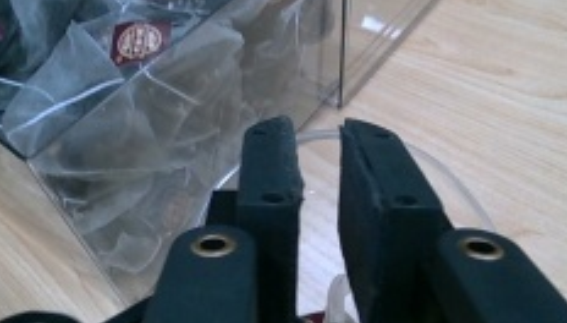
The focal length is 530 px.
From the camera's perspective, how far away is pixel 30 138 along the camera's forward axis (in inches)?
5.91

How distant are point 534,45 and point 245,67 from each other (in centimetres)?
19.6

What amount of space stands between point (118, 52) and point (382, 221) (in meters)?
0.125

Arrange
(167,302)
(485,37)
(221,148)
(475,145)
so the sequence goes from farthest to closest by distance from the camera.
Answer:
1. (485,37)
2. (475,145)
3. (221,148)
4. (167,302)

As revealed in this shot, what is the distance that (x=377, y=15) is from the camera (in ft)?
0.888

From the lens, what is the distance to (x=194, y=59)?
0.175 metres

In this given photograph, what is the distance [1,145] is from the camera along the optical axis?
0.142 metres

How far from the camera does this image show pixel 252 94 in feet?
0.713

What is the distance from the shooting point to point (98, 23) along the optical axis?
18.4cm

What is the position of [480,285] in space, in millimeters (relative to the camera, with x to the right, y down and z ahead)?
(24, 15, 67)

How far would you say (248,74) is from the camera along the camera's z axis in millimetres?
207

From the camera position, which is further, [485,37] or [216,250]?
[485,37]

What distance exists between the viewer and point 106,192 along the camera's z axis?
0.166 m

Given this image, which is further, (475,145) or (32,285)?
(475,145)

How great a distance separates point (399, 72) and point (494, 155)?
0.240 ft

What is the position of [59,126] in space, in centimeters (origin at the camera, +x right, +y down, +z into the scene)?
(-6.6, -1.0, 15.4)

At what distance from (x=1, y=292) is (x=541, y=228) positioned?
0.752ft

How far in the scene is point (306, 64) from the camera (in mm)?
240

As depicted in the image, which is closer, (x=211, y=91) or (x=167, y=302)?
(x=167, y=302)

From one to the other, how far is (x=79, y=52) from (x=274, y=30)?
0.253 ft

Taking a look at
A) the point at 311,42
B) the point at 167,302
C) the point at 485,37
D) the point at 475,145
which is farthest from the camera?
the point at 485,37

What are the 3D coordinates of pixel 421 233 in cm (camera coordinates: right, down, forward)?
(2.1, 1.1, 8.2)

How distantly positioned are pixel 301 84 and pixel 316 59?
0.013 metres
